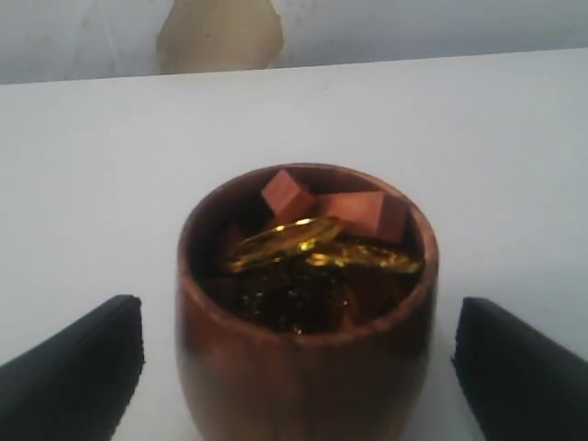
The small brown wooden cup at (308, 368): nearer than 0.01 m to the end effector's fingertips?
No
